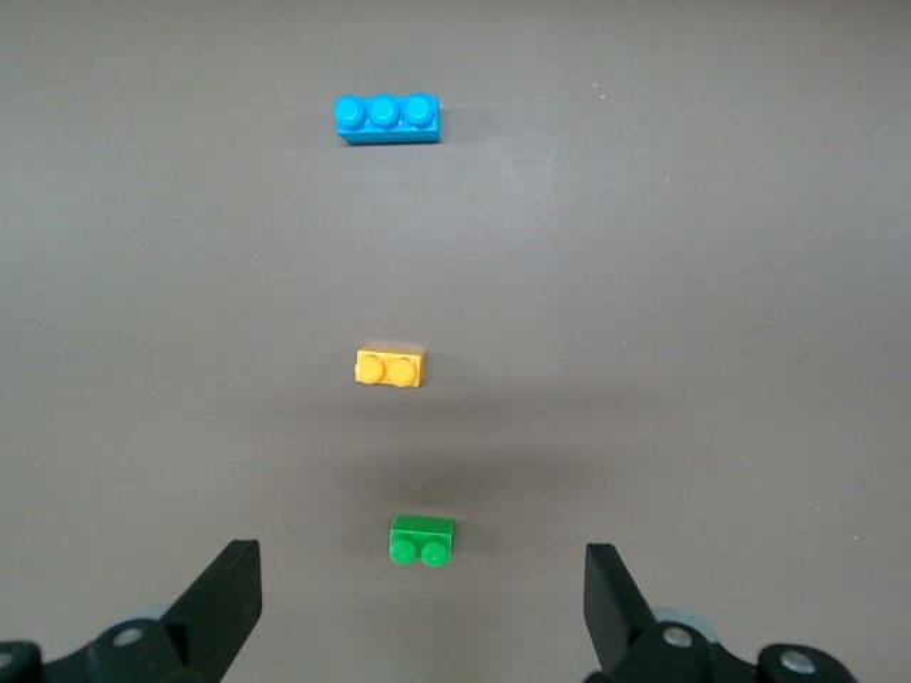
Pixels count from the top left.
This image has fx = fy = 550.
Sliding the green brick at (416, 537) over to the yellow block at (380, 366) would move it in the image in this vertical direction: up.
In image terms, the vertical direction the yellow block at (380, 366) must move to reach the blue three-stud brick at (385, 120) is up.
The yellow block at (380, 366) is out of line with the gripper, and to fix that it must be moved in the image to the right.
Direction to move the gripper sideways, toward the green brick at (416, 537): left.
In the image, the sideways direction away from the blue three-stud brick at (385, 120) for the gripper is right.
